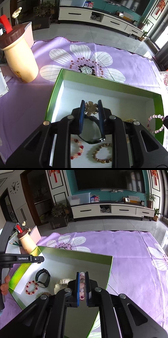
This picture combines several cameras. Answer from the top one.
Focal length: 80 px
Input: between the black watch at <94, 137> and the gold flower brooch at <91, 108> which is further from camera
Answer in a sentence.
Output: Between the black watch at <94, 137> and the gold flower brooch at <91, 108>, the one lying at greater depth is the black watch.
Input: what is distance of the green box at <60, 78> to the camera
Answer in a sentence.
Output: Looking through the camera, the green box at <60, 78> is about 0.130 m away.
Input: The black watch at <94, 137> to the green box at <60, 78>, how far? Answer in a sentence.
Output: The estimated distance from the green box at <60, 78> to the black watch at <94, 137> is 0.144 m.
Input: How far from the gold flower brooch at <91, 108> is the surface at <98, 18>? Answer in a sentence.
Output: The distance from the surface at <98, 18> to the gold flower brooch at <91, 108> is 1.742 m.
